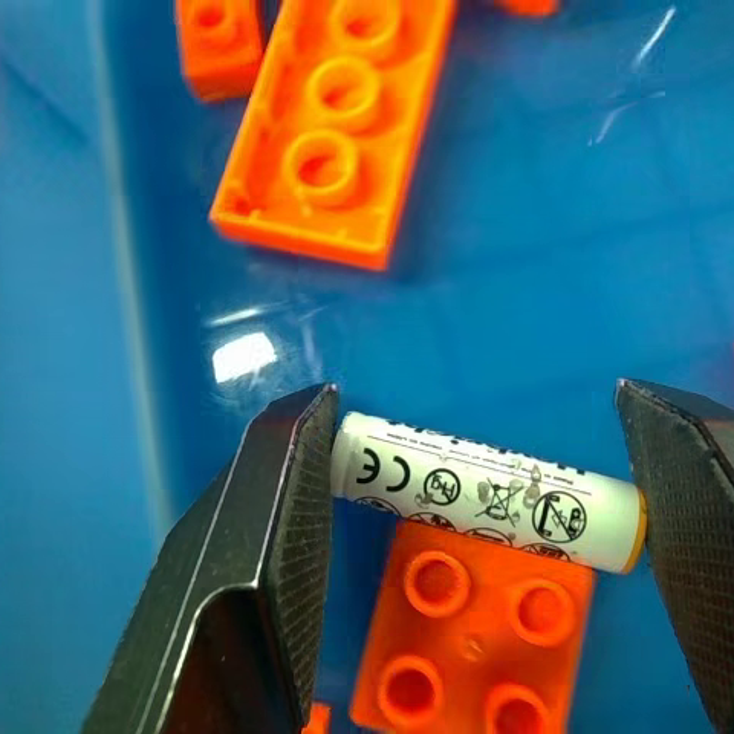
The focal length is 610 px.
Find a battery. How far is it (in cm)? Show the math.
Pixel: (479, 490)
Edges: (333, 451), (643, 534)
Apparent size = √((643 - 333)² + (534 - 451)²) = 321 px
Real size ≈ 5.1 cm
Depth = focal length × real size / apparent size = 610 × 5.1 / 321 = 9.7 cm
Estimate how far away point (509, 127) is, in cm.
12.0
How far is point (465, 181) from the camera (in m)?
0.117
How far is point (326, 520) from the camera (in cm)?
8.8
